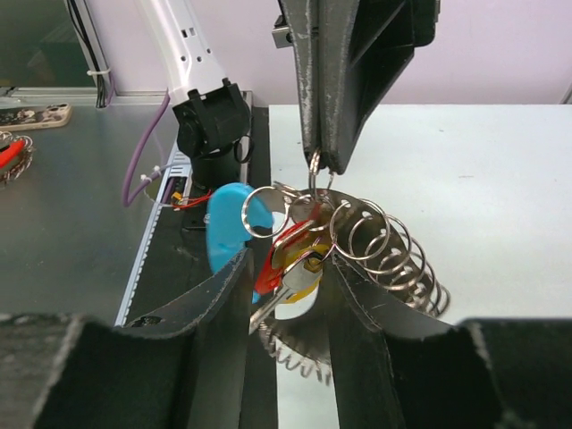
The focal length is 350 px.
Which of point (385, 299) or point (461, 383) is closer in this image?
point (461, 383)

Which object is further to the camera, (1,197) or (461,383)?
(1,197)

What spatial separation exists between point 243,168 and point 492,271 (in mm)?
374

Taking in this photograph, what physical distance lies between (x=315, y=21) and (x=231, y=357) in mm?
108

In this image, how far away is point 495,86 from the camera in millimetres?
763

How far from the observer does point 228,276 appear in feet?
0.36

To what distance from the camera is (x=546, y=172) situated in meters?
0.57

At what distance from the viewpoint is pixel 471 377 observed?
0.03 metres

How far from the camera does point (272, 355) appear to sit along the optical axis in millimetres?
343

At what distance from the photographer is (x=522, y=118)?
70.1 cm

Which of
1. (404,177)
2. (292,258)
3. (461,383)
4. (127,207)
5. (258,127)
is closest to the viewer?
(461,383)

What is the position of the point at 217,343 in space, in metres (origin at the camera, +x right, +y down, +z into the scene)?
(-0.016, 0.028, 0.076)

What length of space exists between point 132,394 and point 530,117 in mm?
865

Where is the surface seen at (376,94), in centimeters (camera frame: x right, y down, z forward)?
(3.6, -5.1, 14.5)

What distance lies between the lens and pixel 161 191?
513mm

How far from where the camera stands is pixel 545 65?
735mm

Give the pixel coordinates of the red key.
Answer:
[267, 267]

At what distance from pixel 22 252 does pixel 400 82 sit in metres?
0.73
